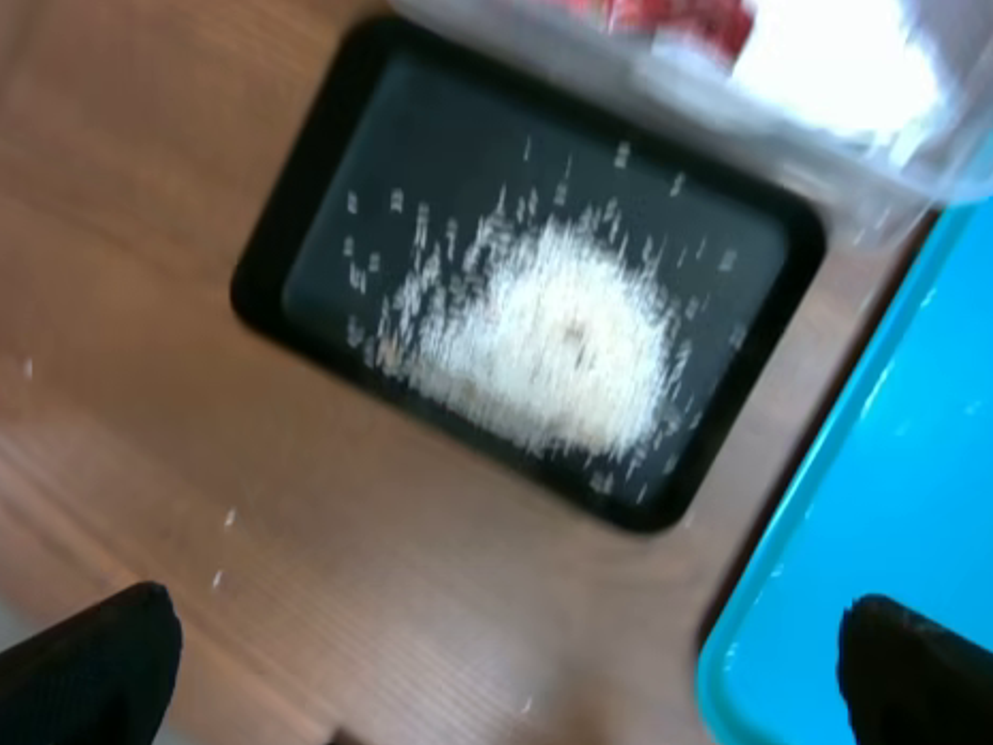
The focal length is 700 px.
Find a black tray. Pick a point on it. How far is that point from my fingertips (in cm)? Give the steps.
Where the fingertips would meet: at (506, 623), depth ≈ 9.5 cm
Black tray: at (436, 129), depth ≈ 39.0 cm
Forward = object depth - fingertip depth = 39.0 - 9.5 = 29.5 cm
Right of the fingertips ≈ -4.2 cm
Down from the fingertips ≈ -17.4 cm
Total distance = √(forward² + right² + down²) = √(29.5² + (-4.2)² + (-17.4)²) = 34.5 cm
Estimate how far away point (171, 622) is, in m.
0.094
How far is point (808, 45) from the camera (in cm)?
32.2
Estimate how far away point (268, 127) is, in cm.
40.7
